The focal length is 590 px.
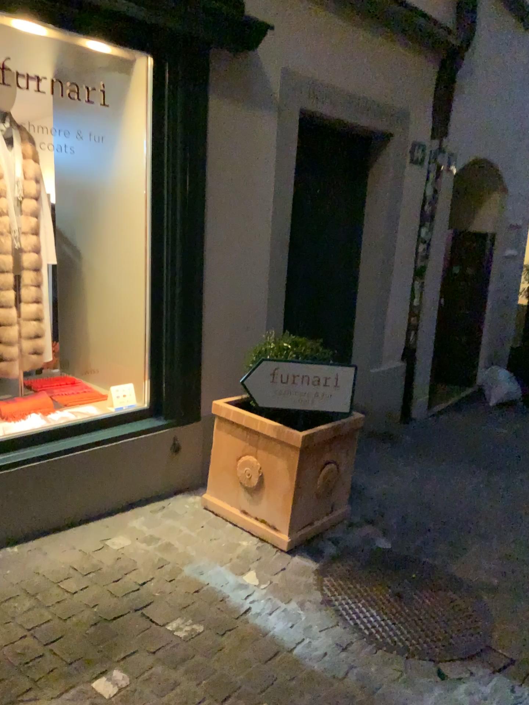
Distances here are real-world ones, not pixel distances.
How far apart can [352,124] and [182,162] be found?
1.54 m

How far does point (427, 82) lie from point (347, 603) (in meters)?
3.79

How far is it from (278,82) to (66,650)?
2879 mm

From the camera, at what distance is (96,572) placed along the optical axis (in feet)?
7.56

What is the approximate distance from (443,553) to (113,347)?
221 centimetres

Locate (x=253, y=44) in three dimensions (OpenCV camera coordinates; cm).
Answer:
(-5, -146, 284)

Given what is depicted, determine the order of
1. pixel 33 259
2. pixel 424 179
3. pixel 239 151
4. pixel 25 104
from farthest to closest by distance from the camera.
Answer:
pixel 424 179
pixel 239 151
pixel 33 259
pixel 25 104

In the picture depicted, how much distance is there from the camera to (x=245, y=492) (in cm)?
279

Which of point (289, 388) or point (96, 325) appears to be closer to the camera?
point (289, 388)

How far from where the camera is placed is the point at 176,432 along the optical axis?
3.11 meters

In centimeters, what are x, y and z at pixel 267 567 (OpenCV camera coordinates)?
(2, 95, 250)

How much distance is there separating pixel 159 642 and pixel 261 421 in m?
1.02

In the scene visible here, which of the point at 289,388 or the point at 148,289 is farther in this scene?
the point at 148,289

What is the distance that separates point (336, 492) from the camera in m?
2.89

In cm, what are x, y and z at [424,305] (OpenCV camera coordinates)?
(135, -33, 490)

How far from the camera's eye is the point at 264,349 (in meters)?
2.83

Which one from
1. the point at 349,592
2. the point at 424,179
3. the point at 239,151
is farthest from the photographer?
the point at 424,179

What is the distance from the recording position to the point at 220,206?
3117mm

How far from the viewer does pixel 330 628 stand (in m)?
2.16

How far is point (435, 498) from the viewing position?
347 cm

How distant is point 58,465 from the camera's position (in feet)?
8.53

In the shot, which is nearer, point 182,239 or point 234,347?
point 182,239

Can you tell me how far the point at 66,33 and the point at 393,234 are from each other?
2829 mm
